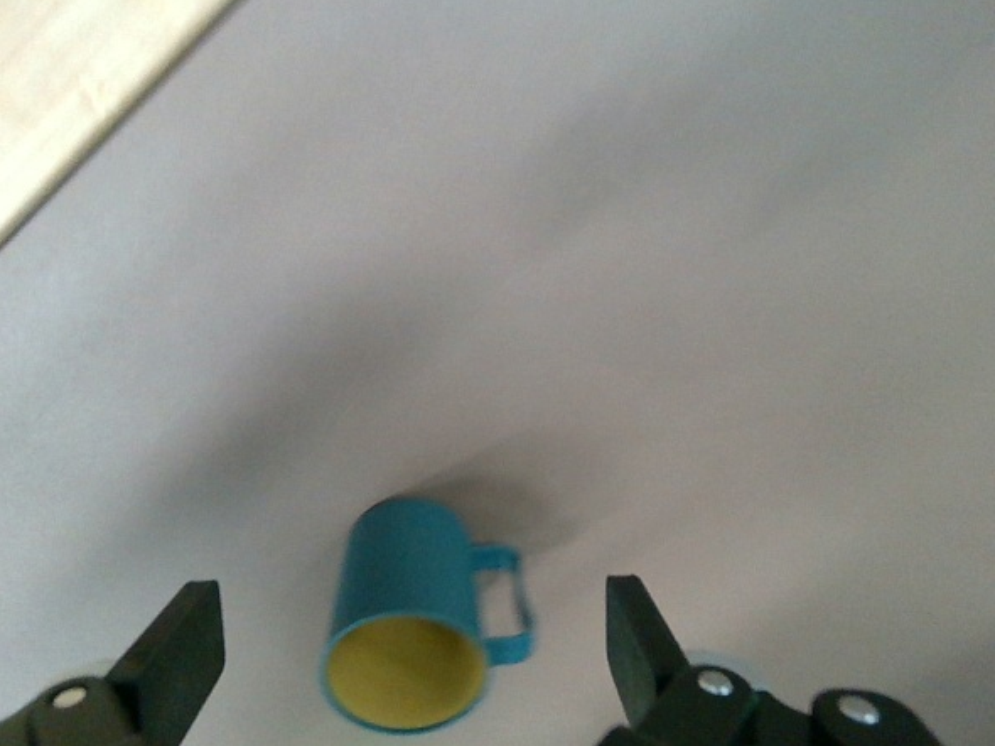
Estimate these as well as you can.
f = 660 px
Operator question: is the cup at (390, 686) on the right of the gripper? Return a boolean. False
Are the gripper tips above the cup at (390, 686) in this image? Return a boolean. True.
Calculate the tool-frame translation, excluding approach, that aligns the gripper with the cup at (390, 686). 2.3 centimetres to the left and 13.4 centimetres down.
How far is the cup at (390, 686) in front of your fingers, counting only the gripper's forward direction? Approximately 15.6 centimetres.
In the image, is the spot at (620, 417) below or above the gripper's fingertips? Above.
